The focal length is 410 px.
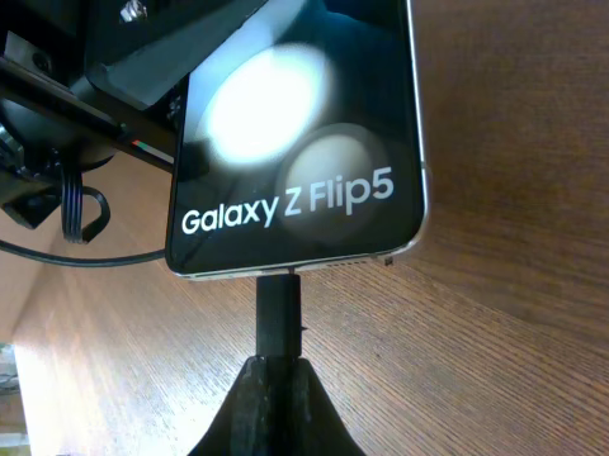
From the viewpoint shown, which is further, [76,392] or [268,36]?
[76,392]

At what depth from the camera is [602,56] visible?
7.26 inches

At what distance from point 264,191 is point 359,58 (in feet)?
0.129

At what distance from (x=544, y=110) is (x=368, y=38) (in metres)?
0.135

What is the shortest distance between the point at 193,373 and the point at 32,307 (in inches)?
18.52

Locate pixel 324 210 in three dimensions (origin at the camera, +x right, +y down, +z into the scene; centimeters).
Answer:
(0.4, -0.4, 9.4)

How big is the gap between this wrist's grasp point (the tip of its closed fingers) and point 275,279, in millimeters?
23

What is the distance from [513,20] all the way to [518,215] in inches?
4.32

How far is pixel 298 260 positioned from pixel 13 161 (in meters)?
0.143

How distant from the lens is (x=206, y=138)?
117 mm

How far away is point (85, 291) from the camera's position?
49.5cm

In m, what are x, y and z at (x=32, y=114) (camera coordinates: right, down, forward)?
(-0.101, -0.042, 0.146)

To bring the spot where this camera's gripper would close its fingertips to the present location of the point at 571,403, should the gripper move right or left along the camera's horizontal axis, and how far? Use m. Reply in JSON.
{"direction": "right", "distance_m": 0.101}

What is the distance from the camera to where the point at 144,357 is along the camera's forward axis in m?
0.356

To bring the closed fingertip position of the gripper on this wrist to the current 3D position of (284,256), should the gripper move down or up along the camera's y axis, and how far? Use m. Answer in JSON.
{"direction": "up", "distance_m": 0.028}

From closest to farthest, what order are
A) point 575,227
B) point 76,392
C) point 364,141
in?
point 364,141 → point 575,227 → point 76,392

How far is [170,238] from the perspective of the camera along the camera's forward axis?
0.115 m

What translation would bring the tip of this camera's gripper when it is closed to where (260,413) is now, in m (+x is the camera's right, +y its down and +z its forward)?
(-0.003, -0.004, -0.028)

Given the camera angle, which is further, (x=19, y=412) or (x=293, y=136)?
(x=19, y=412)

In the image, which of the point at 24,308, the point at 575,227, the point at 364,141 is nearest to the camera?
the point at 364,141

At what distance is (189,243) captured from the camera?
0.111 metres

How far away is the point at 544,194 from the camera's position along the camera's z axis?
182mm

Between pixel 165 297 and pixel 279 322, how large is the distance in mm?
298

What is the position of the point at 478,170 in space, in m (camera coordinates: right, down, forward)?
(0.085, -0.028, 0.206)

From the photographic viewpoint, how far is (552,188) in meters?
0.181

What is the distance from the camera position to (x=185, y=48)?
121 millimetres

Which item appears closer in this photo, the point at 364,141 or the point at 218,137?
the point at 364,141
